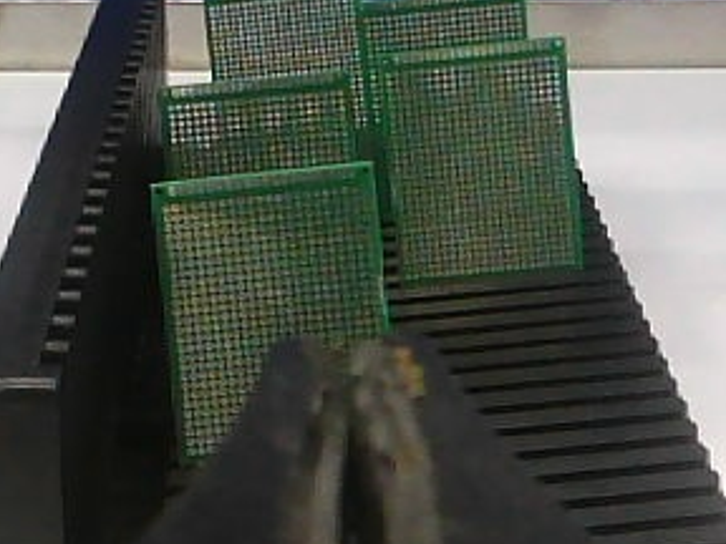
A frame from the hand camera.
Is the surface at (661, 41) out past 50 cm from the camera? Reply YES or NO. YES.
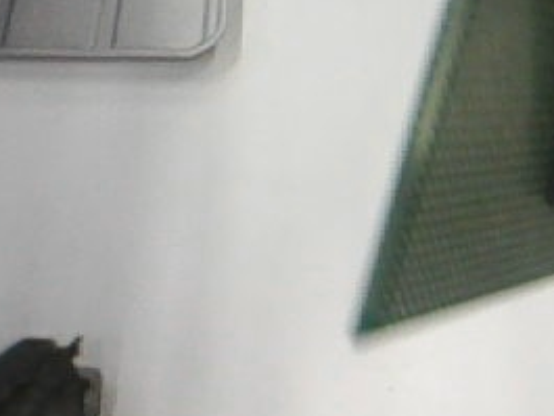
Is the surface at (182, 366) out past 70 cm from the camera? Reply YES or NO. NO.
